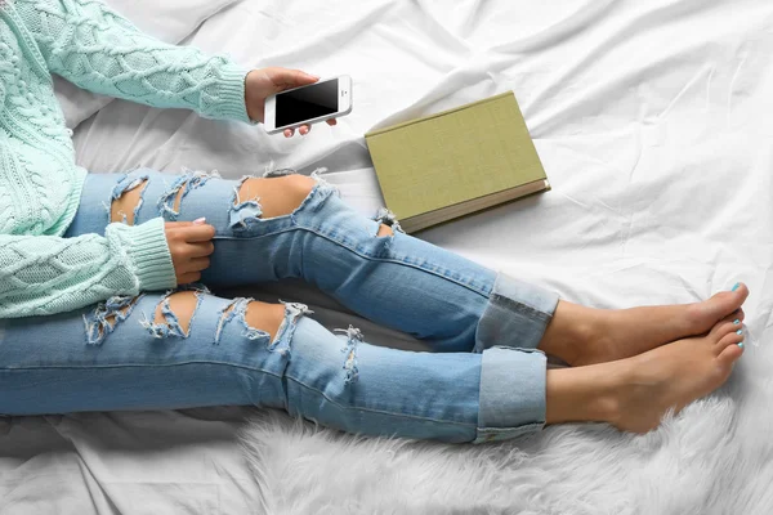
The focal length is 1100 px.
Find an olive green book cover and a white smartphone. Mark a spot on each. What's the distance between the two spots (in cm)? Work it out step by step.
Olive green book cover: at (456, 162), depth ≈ 146.8 cm
White smartphone: at (308, 104), depth ≈ 143.7 cm
Gap across the image ≈ 20.8 cm
Depth gap = 146.8 − 143.7 = 3.1 cm
Distance = √(gap across the image² + depth gap²) = √(20.8² + 3.1²) = 21.0 cm
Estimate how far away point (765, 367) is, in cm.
135.6
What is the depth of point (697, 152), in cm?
147.3
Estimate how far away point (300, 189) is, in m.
1.377
